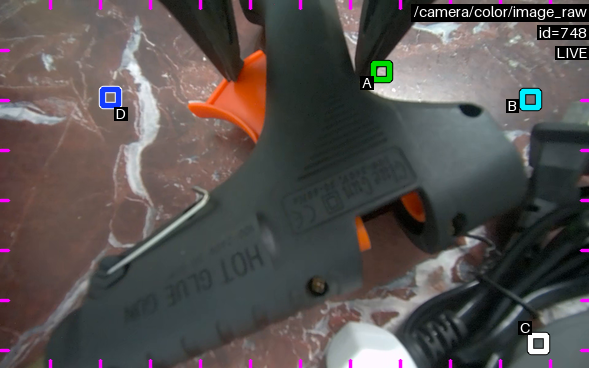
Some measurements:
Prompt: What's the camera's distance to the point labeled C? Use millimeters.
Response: 58 millimetres

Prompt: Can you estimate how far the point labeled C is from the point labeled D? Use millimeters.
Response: 206 millimetres

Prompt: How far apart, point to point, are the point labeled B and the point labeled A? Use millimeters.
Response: 73 millimetres

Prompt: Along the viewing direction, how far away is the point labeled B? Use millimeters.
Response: 102 millimetres

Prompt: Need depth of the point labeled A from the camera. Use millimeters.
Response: 112 millimetres

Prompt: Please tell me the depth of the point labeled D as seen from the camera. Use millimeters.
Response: 119 millimetres

